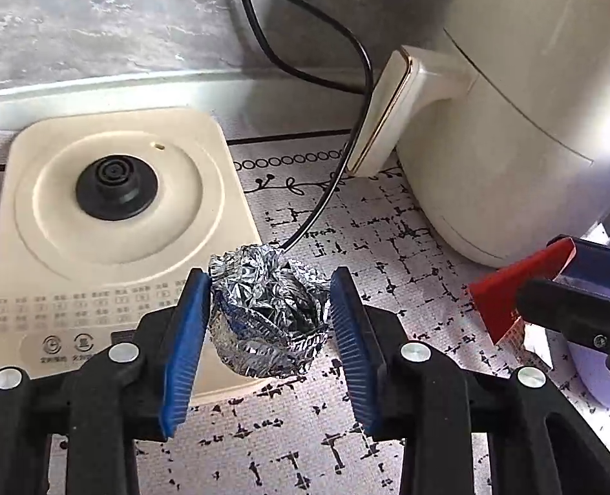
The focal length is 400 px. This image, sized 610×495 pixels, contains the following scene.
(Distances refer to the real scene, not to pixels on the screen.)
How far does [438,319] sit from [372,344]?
21.1 cm

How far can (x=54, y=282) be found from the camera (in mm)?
193

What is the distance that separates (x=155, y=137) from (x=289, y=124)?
131 millimetres

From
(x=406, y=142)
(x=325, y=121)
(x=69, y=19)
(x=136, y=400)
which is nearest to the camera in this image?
(x=136, y=400)

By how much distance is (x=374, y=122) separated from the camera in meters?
0.274

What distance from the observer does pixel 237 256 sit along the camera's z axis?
13.0 cm

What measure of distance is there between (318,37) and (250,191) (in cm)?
14.9

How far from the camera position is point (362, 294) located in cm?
27.7

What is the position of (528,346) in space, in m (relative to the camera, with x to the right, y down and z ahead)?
(0.181, 0.087, 0.282)

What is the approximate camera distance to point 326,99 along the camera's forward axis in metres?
0.354

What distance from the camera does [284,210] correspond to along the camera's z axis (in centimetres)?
30.4

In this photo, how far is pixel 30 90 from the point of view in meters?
0.240

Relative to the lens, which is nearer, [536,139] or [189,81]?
[536,139]

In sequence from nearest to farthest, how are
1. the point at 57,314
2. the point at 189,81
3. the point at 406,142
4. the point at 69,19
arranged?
1. the point at 57,314
2. the point at 69,19
3. the point at 189,81
4. the point at 406,142

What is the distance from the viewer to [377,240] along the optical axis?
309 millimetres

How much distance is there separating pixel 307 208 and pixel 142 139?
0.138m

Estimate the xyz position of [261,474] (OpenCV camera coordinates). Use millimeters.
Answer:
(-20, 127, 194)

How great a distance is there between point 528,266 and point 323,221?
18.4 cm

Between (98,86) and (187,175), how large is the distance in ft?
0.361

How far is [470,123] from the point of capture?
25.7 centimetres

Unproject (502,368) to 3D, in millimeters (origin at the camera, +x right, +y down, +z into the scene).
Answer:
(150, 97, 268)

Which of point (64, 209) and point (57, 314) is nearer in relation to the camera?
point (57, 314)

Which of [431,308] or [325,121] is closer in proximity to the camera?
[431,308]
